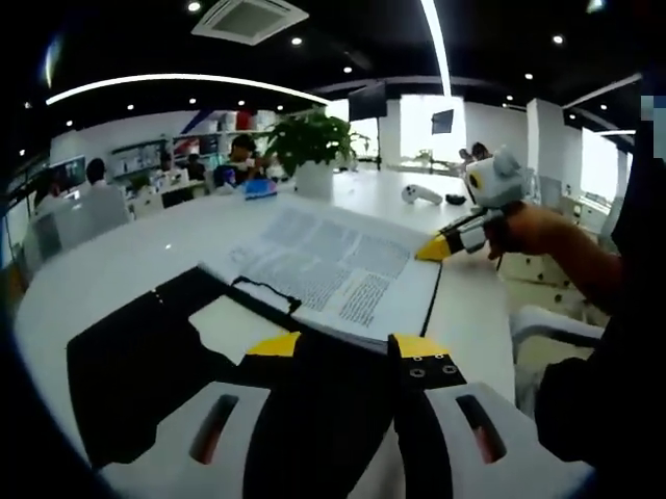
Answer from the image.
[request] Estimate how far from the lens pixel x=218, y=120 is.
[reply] 4.221 metres.
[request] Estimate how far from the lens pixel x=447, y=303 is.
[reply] 0.213 metres.
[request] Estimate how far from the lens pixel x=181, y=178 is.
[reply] 2.383 metres.
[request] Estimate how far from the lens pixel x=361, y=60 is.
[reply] 3.250 metres.
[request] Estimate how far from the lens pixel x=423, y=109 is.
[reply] 4.331 metres.
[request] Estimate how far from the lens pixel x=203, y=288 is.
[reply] 0.237 metres.
